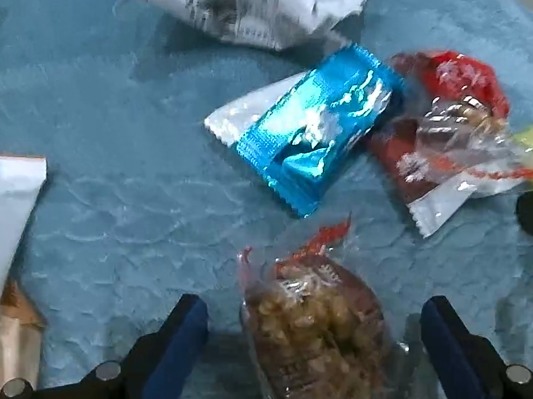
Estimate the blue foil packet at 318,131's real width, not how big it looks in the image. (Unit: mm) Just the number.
31
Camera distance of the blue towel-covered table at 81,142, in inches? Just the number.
4.8
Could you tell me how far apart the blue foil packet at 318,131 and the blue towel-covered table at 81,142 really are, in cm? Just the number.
9.6
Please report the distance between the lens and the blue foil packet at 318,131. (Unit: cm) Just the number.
12.2
